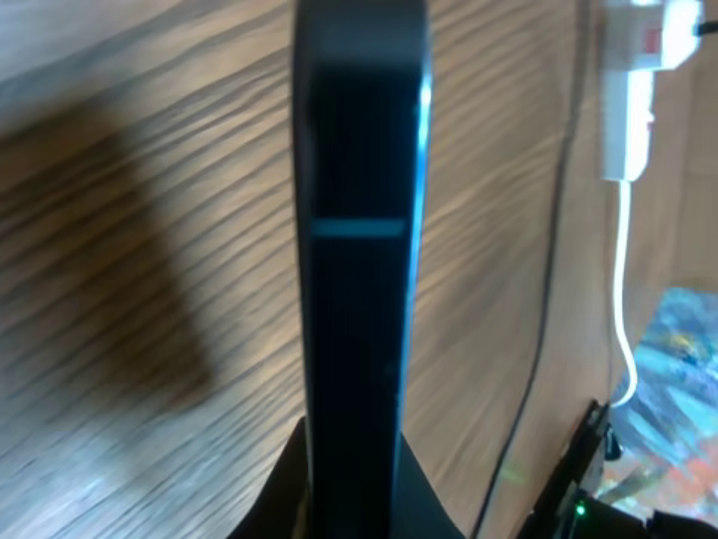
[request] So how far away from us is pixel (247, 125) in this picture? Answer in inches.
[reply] 6.6
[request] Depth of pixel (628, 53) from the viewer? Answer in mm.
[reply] 387
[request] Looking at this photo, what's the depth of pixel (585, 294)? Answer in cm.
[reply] 48.7
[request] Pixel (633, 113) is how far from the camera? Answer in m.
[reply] 0.418
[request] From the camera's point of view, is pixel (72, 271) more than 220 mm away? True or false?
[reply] False
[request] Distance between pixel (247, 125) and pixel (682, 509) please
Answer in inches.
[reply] 52.1
